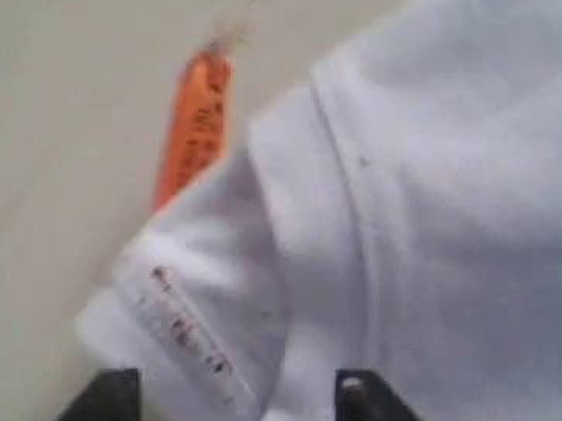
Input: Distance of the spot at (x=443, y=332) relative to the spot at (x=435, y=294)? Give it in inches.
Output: 0.3 inches
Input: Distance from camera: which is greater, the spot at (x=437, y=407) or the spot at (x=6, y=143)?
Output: The spot at (x=6, y=143)
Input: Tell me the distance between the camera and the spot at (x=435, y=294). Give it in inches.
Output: 7.1 inches
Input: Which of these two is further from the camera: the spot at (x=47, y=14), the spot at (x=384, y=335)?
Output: The spot at (x=47, y=14)
